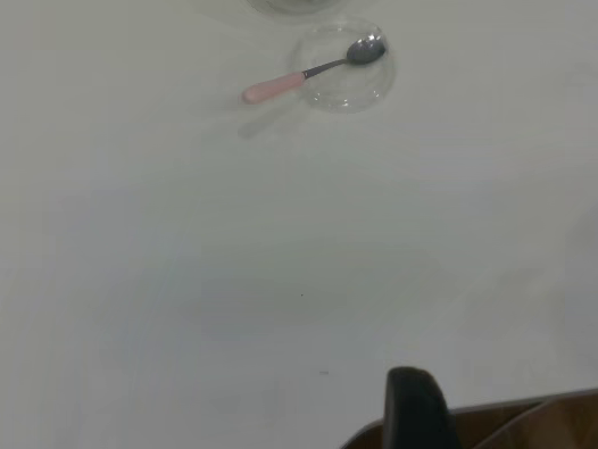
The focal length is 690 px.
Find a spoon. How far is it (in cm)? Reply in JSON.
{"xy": [366, 50], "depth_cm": 58.5}
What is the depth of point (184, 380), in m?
0.475
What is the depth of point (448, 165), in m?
0.541
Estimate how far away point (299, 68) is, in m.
0.583
